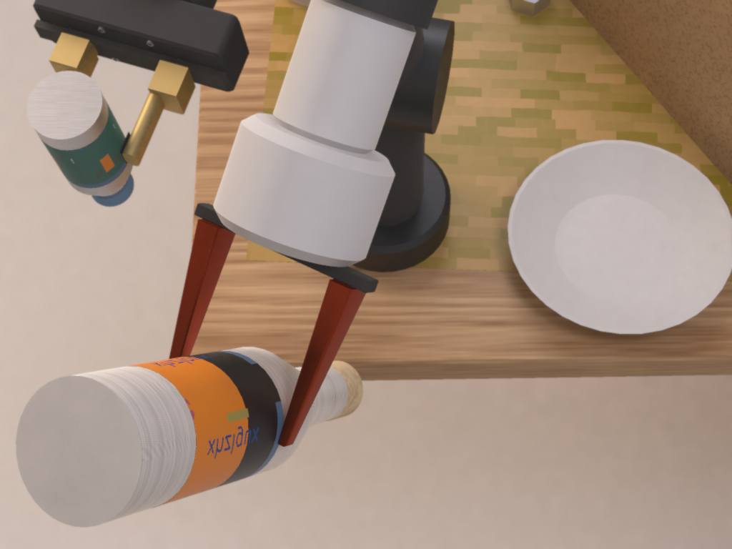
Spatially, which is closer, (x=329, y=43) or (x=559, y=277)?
(x=329, y=43)

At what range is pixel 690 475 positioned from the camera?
78.30 inches

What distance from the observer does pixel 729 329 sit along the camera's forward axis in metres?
1.113

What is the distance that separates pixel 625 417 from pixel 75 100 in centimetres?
126.4

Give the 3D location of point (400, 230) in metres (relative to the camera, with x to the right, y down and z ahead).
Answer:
(0.025, -0.032, 1.118)

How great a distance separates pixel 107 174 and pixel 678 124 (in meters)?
0.475

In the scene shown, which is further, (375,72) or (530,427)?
(530,427)

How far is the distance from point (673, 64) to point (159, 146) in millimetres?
1218

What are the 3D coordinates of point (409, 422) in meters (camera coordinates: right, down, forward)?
(0.057, 0.196, 2.032)

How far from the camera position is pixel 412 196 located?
3.608 ft

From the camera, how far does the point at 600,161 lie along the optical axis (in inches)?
45.92

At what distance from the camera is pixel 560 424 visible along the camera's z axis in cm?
202.7

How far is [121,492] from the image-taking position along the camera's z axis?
597 mm

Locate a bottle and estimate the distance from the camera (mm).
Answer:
(81, 136), 908 mm

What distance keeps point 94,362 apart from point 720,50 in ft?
3.940

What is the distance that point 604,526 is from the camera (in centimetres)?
195.6

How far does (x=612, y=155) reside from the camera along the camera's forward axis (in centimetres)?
116.6

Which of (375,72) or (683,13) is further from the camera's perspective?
(683,13)
